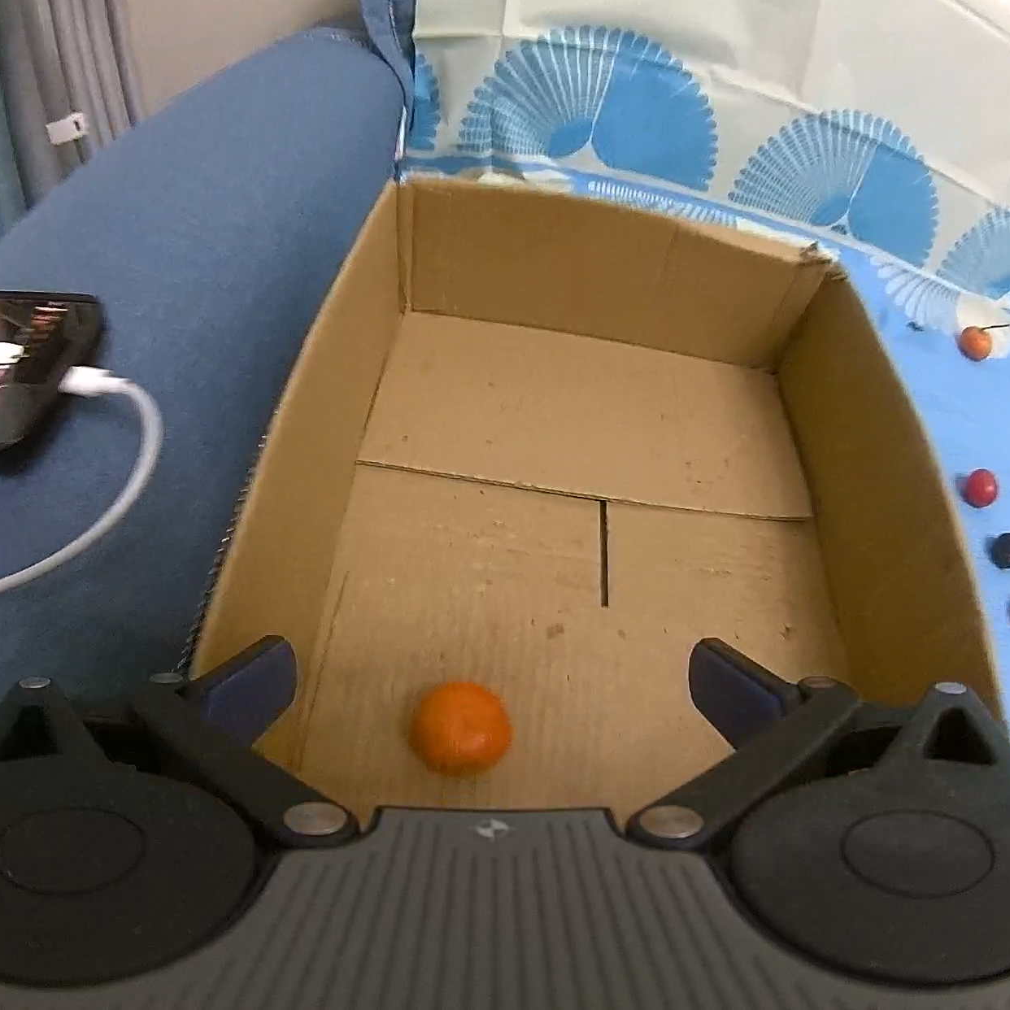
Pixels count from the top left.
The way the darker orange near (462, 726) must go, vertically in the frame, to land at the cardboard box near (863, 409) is up.
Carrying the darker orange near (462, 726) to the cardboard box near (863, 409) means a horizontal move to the right in the frame.
